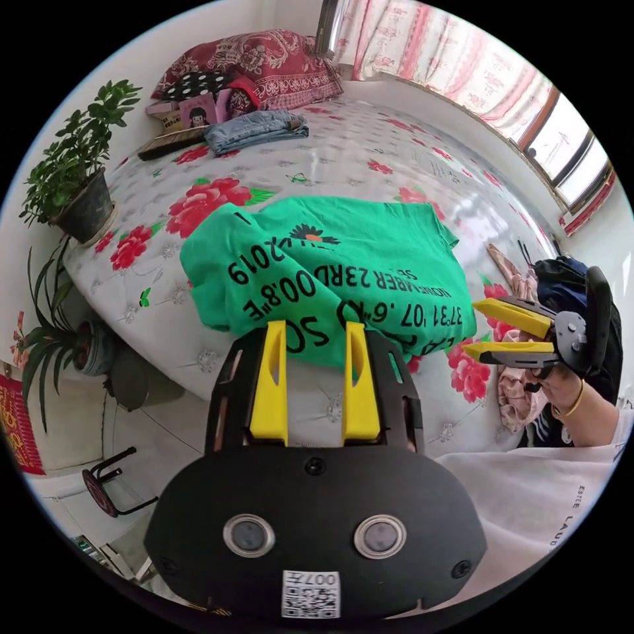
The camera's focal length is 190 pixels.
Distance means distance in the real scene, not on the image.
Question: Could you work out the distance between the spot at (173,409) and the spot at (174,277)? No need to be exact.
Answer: Somewhere around 1.22 m.

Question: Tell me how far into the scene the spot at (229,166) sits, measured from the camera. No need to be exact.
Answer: 0.41 m from the camera.

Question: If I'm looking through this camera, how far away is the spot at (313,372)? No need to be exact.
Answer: 0.27 m, roughly.

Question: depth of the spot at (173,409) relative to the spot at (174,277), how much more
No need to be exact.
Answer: It's 0.68 m deeper.

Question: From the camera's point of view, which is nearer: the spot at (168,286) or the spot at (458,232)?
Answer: The spot at (168,286) is closest.

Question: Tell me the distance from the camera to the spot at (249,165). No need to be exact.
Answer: The depth is 0.41 m.

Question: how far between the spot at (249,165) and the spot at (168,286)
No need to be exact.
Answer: 0.43 m or so.

